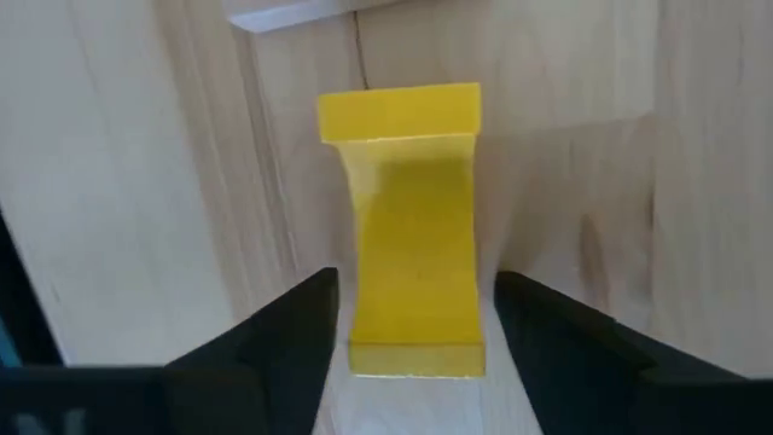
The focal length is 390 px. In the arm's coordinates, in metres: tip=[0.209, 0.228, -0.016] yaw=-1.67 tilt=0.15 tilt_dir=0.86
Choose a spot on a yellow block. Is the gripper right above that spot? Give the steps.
Yellow block: at (417, 230)
Where the gripper would land: (421, 279)
Offset right in the picture ≈ -0.001 m
Offset up in the picture ≈ 0.020 m
Picture right, in the arm's axes = (cos(yaw), sin(yaw)) = (cos(-1.67), sin(-1.67)) = (-0.099, -0.995)
Picture up, in the arm's axes = (-sin(yaw), cos(yaw)) = (0.995, -0.099)
Move = offset right × picture right + offset up × picture up = -0.001 × (-0.099, -0.995) + 0.020 × (0.995, -0.099) = (0.020, -0.001) m
Goal = tip + move = (0.209, 0.228) + (0.020, -0.001) = (0.229, 0.227) m
Length of the move = √(0.020² + (-0.001)²) = 0.02002 m
Lined up (within 0.02 m)? 0.02002 ≥ 0.02, so no
